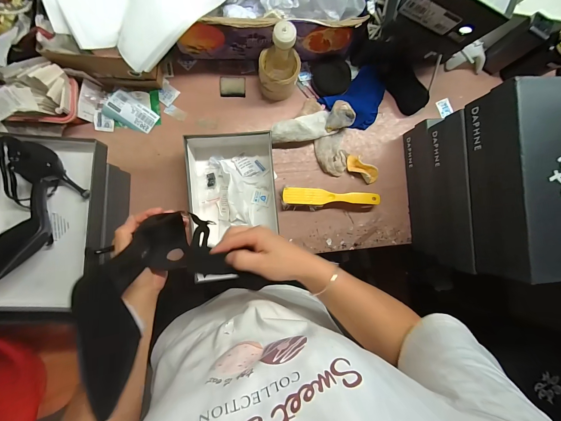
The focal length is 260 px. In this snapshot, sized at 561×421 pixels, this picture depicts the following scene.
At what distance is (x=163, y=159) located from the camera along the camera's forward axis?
598 millimetres

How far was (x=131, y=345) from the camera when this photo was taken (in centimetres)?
24.1

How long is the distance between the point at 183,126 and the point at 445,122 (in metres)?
0.556

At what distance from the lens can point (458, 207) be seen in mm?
488

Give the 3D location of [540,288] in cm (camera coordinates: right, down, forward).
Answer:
(79.4, 23.7, 78.9)

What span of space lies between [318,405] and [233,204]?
416 millimetres

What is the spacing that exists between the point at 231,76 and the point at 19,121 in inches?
17.42

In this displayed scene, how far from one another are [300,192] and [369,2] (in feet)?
1.267

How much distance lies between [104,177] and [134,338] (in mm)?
358

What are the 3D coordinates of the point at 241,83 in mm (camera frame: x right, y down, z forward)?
(-92, -299, 608)

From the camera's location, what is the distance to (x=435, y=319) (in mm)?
315

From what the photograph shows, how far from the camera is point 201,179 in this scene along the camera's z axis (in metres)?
0.585

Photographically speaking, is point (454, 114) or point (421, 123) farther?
point (421, 123)

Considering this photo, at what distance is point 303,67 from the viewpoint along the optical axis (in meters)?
0.628

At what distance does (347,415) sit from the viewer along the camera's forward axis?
0.654 ft

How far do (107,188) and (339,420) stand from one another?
523 millimetres

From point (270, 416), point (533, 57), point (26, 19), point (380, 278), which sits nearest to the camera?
point (270, 416)

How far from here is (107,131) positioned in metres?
0.580

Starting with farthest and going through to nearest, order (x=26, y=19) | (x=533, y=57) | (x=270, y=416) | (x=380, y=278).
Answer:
(x=380, y=278)
(x=533, y=57)
(x=26, y=19)
(x=270, y=416)

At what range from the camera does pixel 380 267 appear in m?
1.085

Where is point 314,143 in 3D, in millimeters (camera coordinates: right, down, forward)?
(82, -163, 627)

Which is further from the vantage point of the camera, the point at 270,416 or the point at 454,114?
the point at 454,114

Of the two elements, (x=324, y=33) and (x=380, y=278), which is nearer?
(x=324, y=33)
